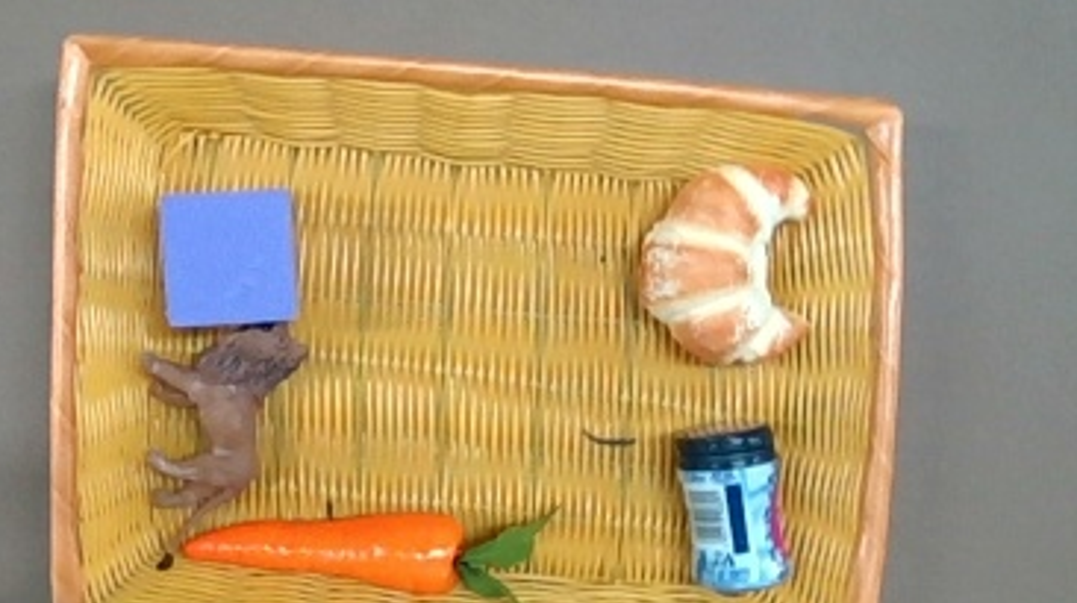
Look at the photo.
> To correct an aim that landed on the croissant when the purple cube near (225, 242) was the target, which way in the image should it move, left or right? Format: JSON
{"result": "left"}
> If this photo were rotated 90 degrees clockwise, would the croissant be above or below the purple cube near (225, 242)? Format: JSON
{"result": "below"}
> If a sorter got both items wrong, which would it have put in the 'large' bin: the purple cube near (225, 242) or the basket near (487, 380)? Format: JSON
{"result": "the purple cube"}
